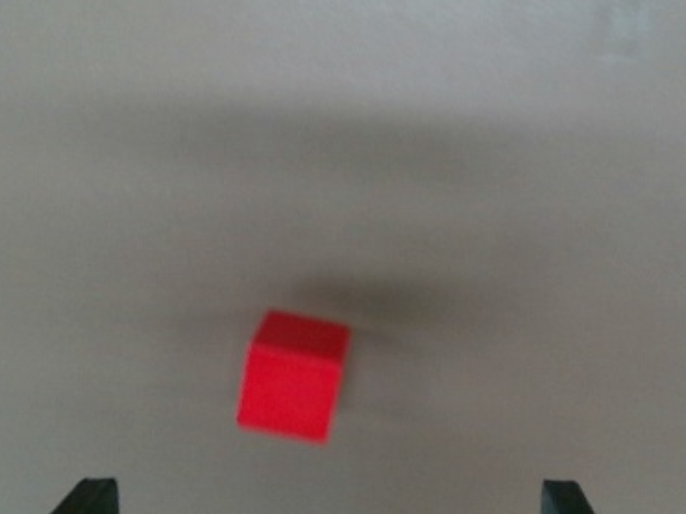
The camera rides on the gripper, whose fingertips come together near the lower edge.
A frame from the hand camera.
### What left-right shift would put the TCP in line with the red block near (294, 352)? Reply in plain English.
The lateral move that lines the hand up with the red block near (294, 352) is 3.3 cm left.

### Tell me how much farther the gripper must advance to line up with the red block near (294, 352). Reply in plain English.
Measured along the approach axis, the fingertips are short of the red block near (294, 352) by 20.9 cm.

